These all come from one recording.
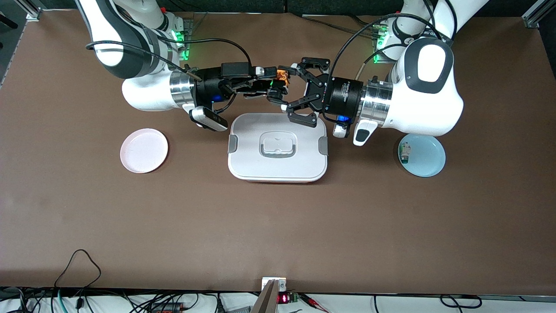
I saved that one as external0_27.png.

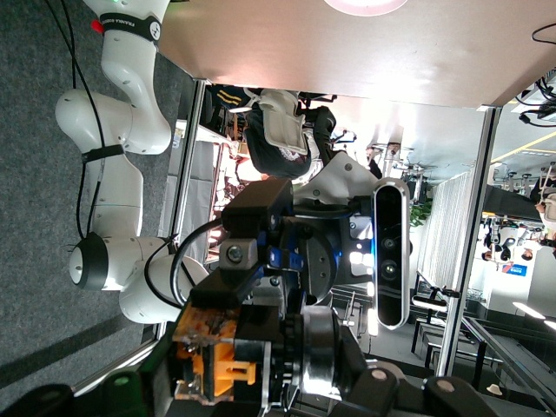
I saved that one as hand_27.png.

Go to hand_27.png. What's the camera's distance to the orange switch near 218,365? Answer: 12.6 cm
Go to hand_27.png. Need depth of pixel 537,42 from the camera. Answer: 79.6 cm
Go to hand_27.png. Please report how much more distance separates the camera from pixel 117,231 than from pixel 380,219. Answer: 36.8 cm
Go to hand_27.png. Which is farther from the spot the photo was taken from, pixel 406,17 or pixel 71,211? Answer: pixel 71,211
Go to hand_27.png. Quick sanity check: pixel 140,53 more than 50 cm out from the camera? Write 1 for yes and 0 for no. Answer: 1
